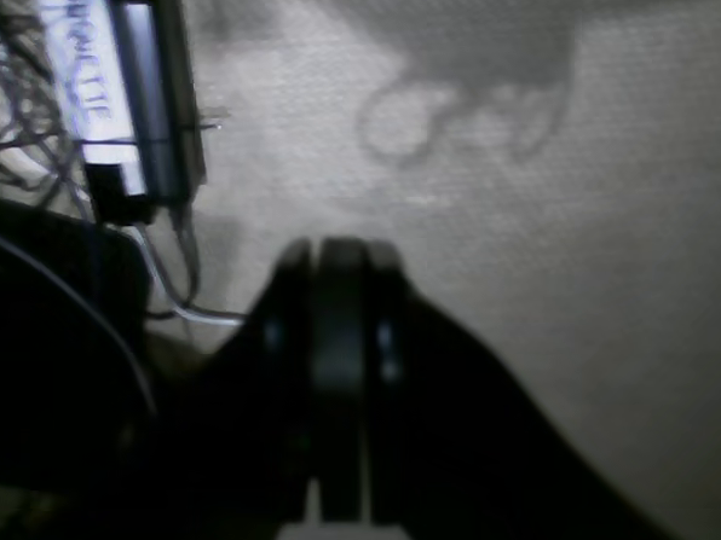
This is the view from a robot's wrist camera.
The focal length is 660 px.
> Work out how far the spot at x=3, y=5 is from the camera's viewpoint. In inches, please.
23.5
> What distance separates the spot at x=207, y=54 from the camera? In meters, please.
0.661
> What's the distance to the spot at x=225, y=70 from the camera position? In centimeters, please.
66.9
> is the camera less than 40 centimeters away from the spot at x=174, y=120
nope
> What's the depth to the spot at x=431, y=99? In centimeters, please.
69.2
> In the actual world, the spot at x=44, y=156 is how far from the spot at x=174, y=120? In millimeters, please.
132
